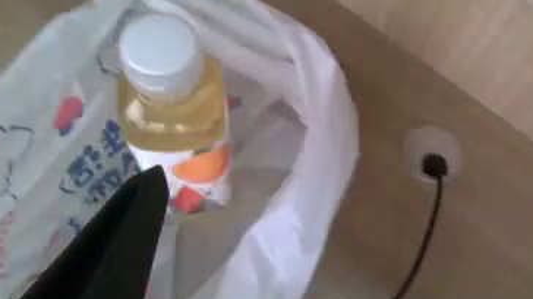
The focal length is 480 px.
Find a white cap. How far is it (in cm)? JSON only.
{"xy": [161, 52], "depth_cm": 23.4}
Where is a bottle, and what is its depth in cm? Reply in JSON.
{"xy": [172, 88], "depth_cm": 24.1}
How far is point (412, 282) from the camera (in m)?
0.39
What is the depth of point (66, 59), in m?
0.30
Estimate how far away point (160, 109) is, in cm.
25.3
